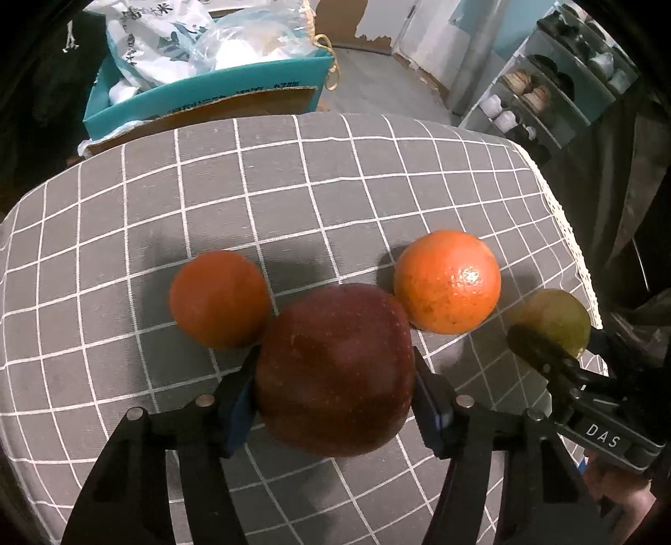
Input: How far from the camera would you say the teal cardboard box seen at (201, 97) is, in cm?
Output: 22.5 centimeters
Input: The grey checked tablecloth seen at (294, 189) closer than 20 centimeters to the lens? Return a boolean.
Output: true
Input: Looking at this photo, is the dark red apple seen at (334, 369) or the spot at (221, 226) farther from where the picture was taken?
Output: the spot at (221, 226)
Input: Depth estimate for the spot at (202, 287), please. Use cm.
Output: 9.0 centimeters
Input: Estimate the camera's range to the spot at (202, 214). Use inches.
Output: 5.3 inches
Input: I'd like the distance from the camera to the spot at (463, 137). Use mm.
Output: 204 millimeters
